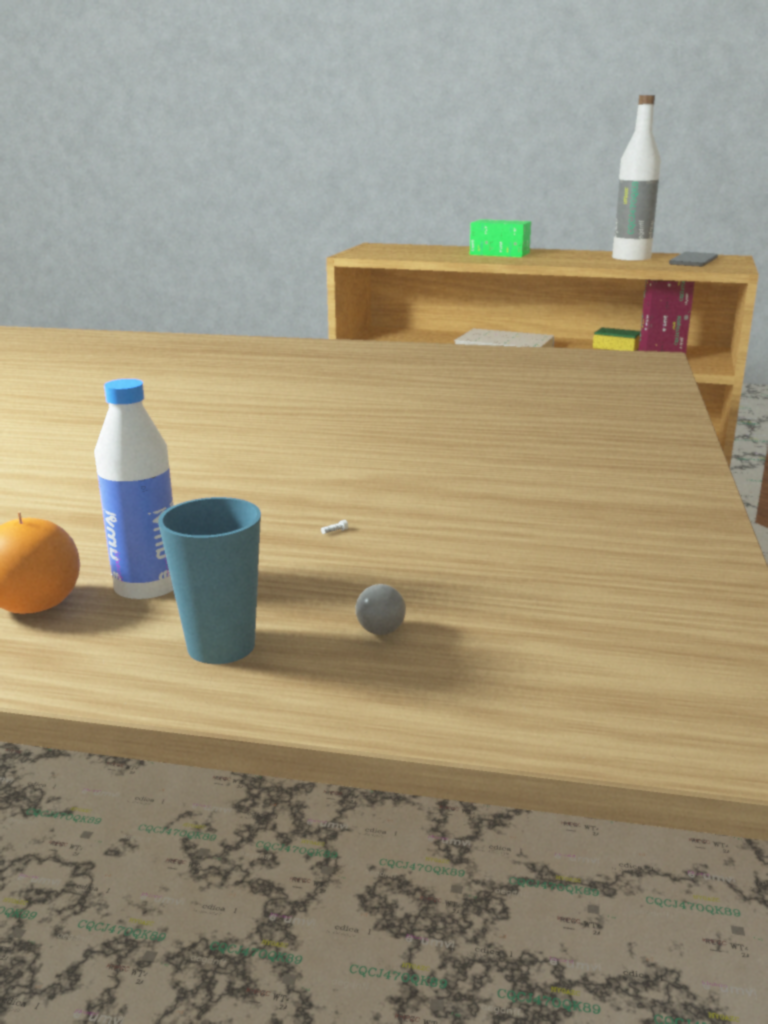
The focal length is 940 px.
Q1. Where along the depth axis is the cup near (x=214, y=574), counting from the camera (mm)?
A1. Approx. 663 millimeters

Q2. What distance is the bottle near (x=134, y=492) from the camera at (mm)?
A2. Approx. 758 millimeters

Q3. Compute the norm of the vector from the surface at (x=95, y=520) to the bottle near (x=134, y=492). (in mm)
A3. Approx. 213 millimeters

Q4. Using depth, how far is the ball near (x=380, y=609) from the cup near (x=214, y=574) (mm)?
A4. Approx. 132 millimeters

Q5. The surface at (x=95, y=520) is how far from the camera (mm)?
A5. Approx. 950 millimeters

